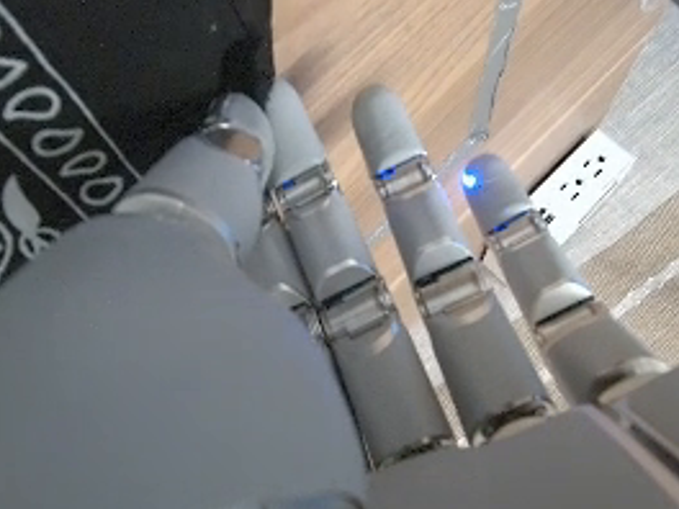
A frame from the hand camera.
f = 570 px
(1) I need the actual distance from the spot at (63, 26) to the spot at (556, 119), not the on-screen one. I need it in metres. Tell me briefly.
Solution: Roughly 0.406 meters in a straight line.
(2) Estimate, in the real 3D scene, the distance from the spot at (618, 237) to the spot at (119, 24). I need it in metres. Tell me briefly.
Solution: Roughly 0.597 meters in a straight line.
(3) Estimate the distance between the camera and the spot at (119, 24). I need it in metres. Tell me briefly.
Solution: Roughly 0.115 meters from the viewpoint.
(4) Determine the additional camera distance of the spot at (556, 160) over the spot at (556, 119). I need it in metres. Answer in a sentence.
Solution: The spot at (556, 160) sits 0.106 meters further back.
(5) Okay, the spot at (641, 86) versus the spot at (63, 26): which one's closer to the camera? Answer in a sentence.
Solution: The nearer one is the spot at (63, 26).
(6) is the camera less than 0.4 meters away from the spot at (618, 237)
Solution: No
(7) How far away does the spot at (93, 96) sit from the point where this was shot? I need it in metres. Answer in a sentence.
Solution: The camera is 0.121 meters from the spot at (93, 96).
